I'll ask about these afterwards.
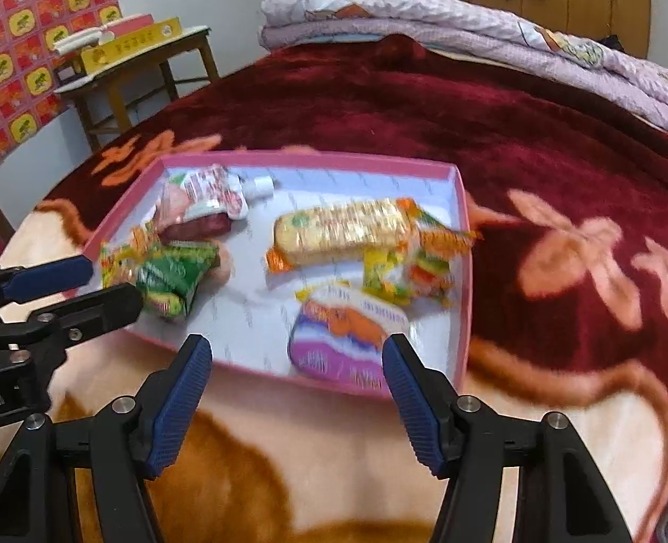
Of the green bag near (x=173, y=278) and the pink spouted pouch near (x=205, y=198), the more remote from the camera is the pink spouted pouch.
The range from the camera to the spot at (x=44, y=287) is 127mm.
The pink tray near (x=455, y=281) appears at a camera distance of 192mm.
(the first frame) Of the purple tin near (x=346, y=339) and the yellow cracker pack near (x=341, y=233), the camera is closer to the purple tin.
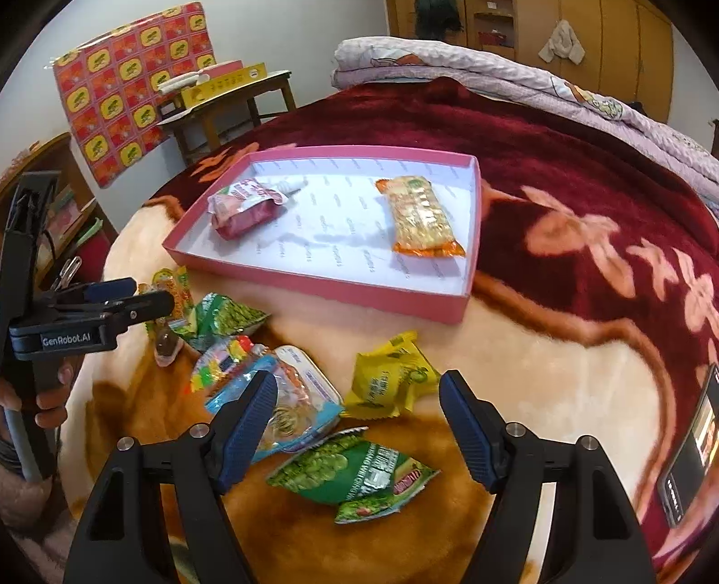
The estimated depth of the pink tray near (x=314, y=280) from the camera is 178mm.
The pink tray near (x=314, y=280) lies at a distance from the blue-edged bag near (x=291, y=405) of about 79mm.
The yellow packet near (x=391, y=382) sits 132mm from the camera.
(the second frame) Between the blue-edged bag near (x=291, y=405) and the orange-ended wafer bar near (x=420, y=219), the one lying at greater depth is the orange-ended wafer bar.
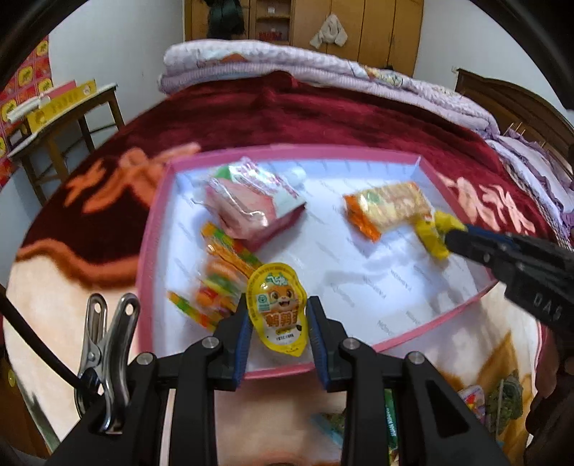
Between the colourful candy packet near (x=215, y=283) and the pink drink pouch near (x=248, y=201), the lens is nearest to the colourful candy packet.
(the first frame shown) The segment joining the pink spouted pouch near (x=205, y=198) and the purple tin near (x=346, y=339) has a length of 157mm.
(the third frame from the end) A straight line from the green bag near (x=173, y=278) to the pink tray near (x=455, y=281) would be 176mm long.
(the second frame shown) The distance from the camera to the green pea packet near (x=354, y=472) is 104mm.
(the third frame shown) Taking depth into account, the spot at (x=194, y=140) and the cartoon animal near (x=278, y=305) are 267mm apart.
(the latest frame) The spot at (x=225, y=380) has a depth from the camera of 65mm.
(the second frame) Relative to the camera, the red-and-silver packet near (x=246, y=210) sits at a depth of 235mm.
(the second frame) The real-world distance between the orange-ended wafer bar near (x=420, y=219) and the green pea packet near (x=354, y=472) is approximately 173mm.
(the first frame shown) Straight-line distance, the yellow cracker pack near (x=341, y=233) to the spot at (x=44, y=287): 186mm.
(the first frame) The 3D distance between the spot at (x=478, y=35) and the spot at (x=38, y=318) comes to 1038mm.
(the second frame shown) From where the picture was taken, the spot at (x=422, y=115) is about 450mm away.
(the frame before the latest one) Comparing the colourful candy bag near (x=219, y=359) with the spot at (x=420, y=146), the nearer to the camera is the colourful candy bag near (x=219, y=359).
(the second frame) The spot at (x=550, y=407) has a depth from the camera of 129mm.
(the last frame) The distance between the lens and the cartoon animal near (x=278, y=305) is 106mm.
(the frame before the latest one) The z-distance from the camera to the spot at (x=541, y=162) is 319mm.
